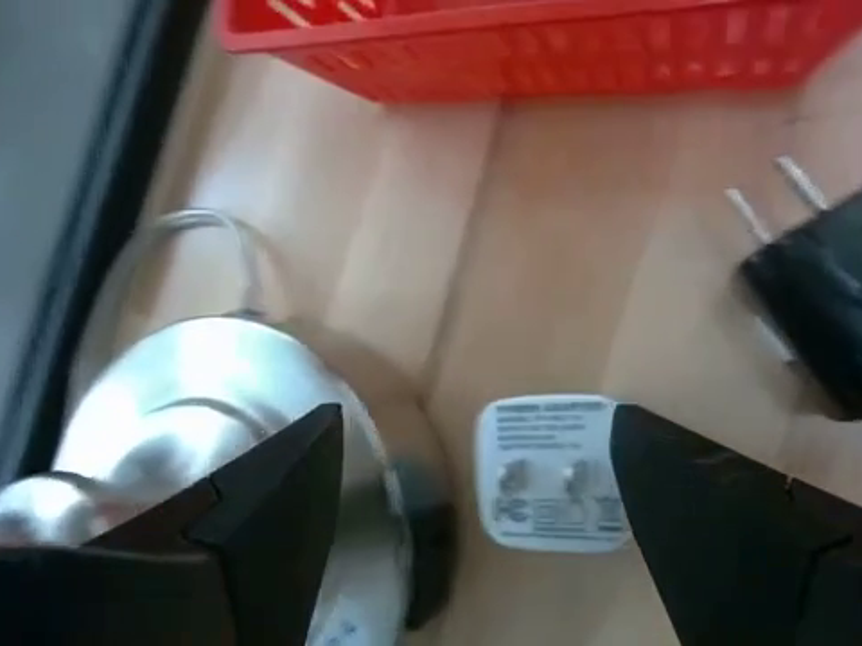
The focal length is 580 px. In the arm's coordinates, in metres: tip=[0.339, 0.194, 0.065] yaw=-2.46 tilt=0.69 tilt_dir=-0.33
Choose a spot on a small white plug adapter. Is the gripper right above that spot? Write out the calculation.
Small white plug adapter: pixel (552, 471)
Where the gripper would land: (514, 434)
Offset right in the picture ~ 0.007 m
Offset up in the picture ~ -0.008 m
Picture right, in the arm's axes = (cos(yaw), sin(yaw)) = (cos(-2.46), sin(-2.46)) = (-0.777, -0.630)
Picture up, in the arm's axes = (-sin(yaw), cos(yaw)) = (0.630, -0.777)
Move = offset right * picture right + offset up * picture up = 0.007 * (-0.777, -0.630) + (-0.008) * (0.630, -0.777) = (-0.010, 0.002) m
Goal = tip + move = (0.339, 0.194) + (-0.010, 0.002) = (0.329, 0.196) m
Length of the move = sqrt((-0.010)**2 + 0.002**2) = 0.010 m
Lined up (within 0.02 m)? 0.010 < 0.02, so yes
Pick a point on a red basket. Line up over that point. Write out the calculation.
Red basket: pixel (548, 45)
Where the gripper would land: (514, 434)
Offset right in the picture ~ 0.014 m
Offset up in the picture ~ 0.088 m
Picture right, in the arm's axes = (cos(yaw), sin(yaw)) = (cos(-2.46), sin(-2.46)) = (-0.777, -0.630)
Picture up, in the arm's axes = (-sin(yaw), cos(yaw)) = (0.630, -0.777)
Move = offset right * picture right + offset up * picture up = 0.014 * (-0.777, -0.630) + 0.088 * (0.630, -0.777) = (0.045, -0.077) m
Goal = tip + move = (0.339, 0.194) + (0.045, -0.077) = (0.384, 0.117) m
Length of the move = sqrt(0.045**2 + (-0.077)**2) = 0.089 m
Already lined up (within 0.02 m)? 0.089 >= 0.02, so no
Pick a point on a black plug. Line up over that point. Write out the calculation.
Black plug: pixel (853, 305)
Where the gripper would land: (514, 434)
Offset right in the picture ~ 0.068 m
Offset up in the picture ~ 0.023 m
Picture right, in the arm's axes = (cos(yaw), sin(yaw)) = (cos(-2.46), sin(-2.46)) = (-0.777, -0.630)
Picture up, in the arm's axes = (-sin(yaw), cos(yaw)) = (0.630, -0.777)
Move = offset right * picture right + offset up * picture up = 0.068 * (-0.777, -0.630) + 0.023 * (0.630, -0.777) = (-0.038, -0.061) m
Goal = tip + move = (0.339, 0.194) + (-0.038, -0.061) = (0.301, 0.133) m
Length of the move = sqrt((-0.038)**2 + (-0.061)**2) = 0.072 m
Already lined up (within 0.02 m)? 0.072 >= 0.02, so no
